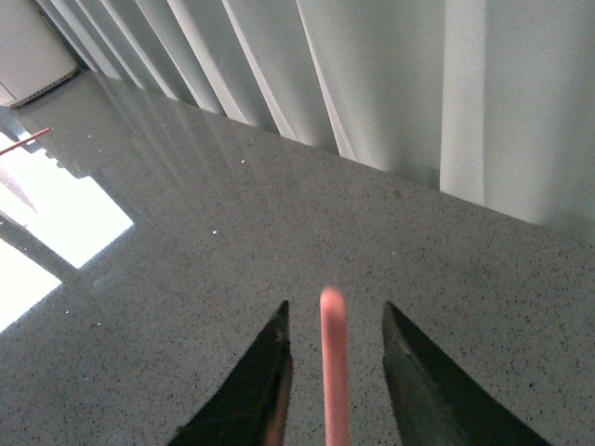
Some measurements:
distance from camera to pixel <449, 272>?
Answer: 350 millimetres.
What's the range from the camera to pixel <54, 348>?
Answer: 436 millimetres.
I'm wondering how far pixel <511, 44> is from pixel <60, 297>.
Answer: 571 millimetres.
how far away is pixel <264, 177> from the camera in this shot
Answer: 544 millimetres.
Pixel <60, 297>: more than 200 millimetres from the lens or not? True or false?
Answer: True.
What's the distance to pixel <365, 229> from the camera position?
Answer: 419 millimetres.
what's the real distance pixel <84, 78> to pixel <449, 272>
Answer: 1304 millimetres.
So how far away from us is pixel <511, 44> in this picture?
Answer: 252 millimetres.
